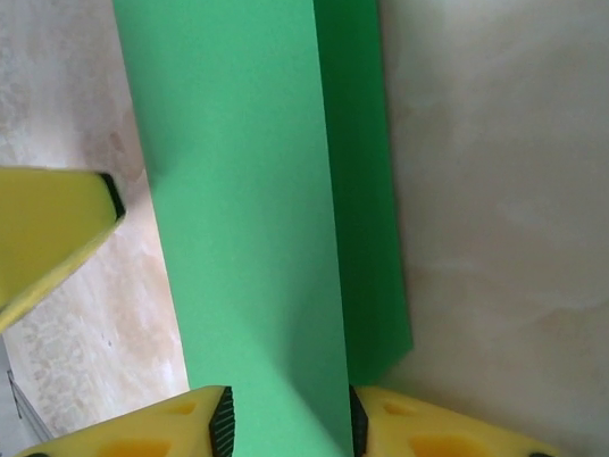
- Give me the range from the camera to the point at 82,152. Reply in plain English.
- The point at 82,152 sits about 20.5 cm away.
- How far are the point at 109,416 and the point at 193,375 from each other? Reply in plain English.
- Just about 15.7 cm.
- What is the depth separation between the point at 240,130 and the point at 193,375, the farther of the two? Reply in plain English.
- The gap is 5.8 cm.
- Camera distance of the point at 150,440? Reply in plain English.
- The point at 150,440 sits about 6.8 cm away.
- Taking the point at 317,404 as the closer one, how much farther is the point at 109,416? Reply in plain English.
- Roughly 17.6 cm farther from the camera.
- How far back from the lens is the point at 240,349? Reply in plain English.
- About 12.7 cm from the camera.
